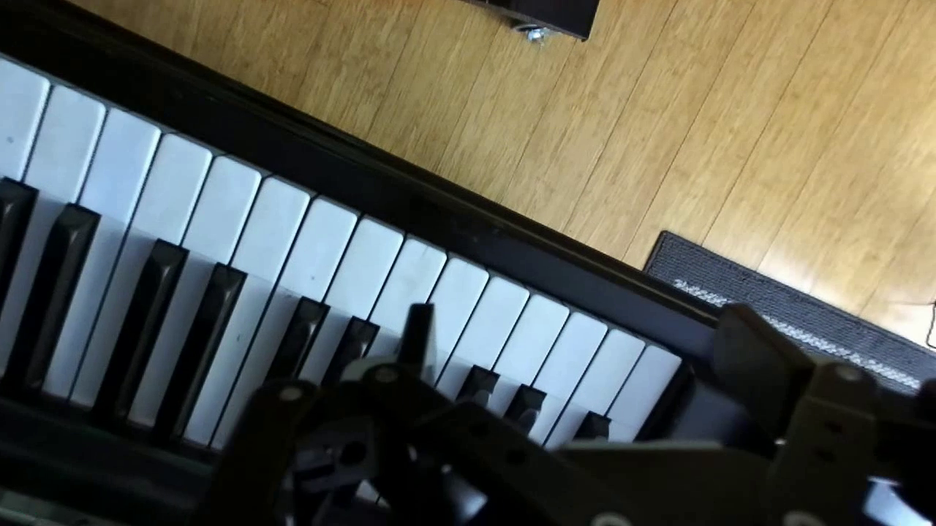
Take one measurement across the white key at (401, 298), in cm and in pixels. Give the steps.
Real span ≈ 6.4 cm
Endpoints: (373, 355), (428, 245)
Span in pixels = √((428 − 373)² + (355 − 245)²) = 123 px
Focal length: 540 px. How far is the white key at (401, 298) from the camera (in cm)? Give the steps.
Depth = focal length × real span / span in pixels = 540 × 6.4 / 123 = 28.1 cm
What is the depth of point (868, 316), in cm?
112.5
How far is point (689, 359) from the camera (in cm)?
29.5
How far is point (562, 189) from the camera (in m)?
1.00
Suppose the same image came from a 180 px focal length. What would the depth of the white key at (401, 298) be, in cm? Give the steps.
Depth = focal length × real span / span in pixels = 180 × 6.4 / 123 = 9.4 cm
